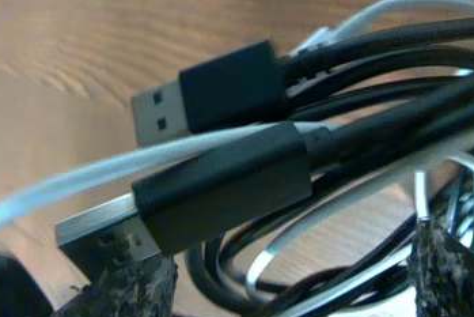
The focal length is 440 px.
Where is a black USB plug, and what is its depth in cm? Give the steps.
Pixel: (226, 93)
Edge pixels: (198, 66), (216, 128)
Apparent span = sqrt((216 - 198)^2 + (128 - 66)^2) = 65 px
Physical span: about 1.4 cm
Depth = focal length * physical span / apparent span = 440 * 1.4 / 65 = 9.5 cm
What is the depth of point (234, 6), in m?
0.282
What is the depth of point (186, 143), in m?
0.088
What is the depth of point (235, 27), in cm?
28.1
